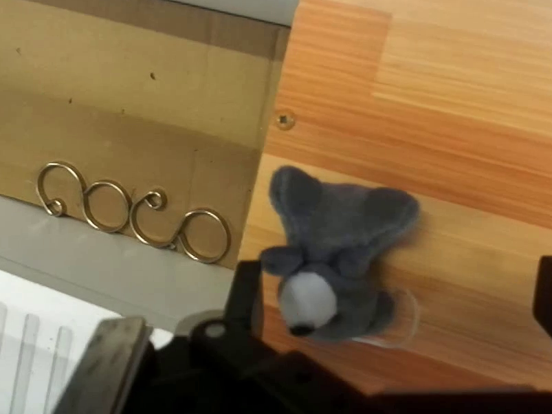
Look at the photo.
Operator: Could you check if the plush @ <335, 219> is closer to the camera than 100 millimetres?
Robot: No.
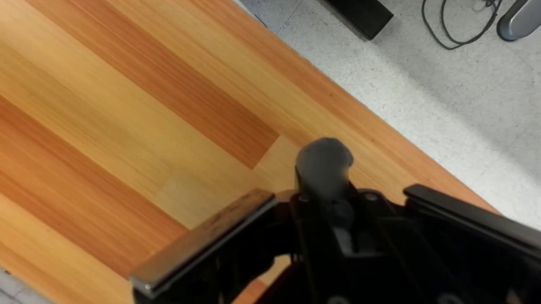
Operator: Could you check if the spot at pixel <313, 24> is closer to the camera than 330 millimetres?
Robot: No.
